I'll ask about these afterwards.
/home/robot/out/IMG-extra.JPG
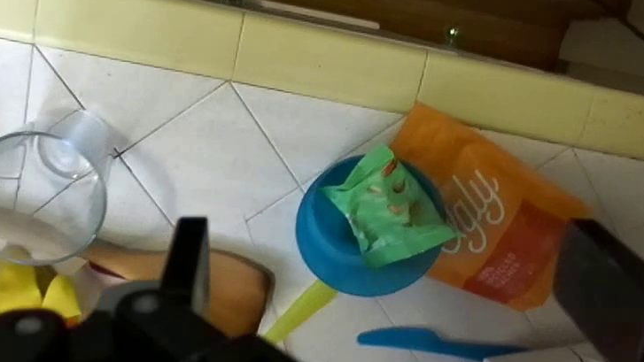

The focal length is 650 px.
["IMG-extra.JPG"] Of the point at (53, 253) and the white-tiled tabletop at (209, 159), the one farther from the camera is the white-tiled tabletop at (209, 159).
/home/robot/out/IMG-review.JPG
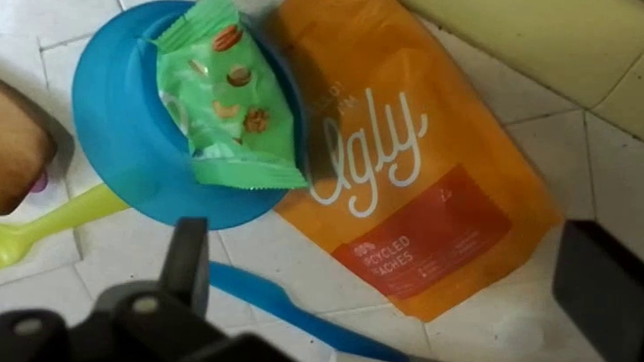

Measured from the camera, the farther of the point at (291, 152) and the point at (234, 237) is the point at (234, 237).
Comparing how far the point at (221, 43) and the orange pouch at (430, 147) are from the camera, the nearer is the point at (221, 43).
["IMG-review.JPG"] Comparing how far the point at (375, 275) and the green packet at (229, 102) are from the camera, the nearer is the green packet at (229, 102).
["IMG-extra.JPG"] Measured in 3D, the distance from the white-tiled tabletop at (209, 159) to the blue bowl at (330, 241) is 124 mm.
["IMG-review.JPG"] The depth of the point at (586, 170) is 373 mm.
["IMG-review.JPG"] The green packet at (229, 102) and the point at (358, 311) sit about 195 mm from each other.
